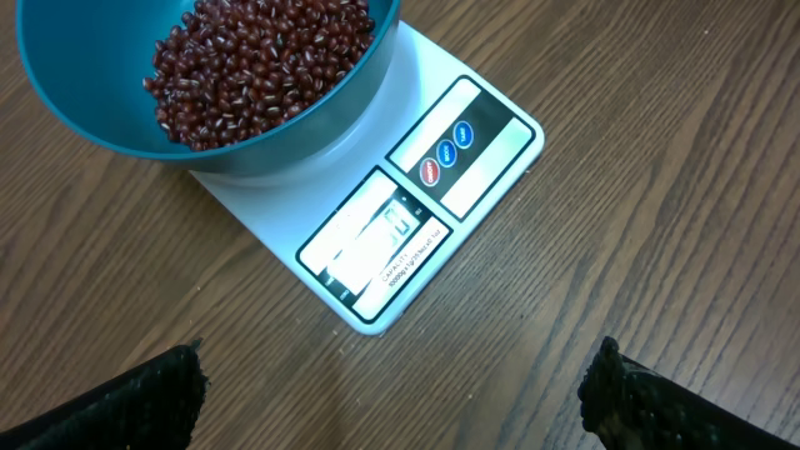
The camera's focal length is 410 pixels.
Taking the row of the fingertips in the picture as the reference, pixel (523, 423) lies below it.
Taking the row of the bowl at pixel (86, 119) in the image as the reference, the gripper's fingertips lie below it.
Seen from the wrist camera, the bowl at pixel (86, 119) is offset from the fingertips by 0.129 m to the left.
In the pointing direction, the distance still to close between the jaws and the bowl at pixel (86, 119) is 0.097 m.
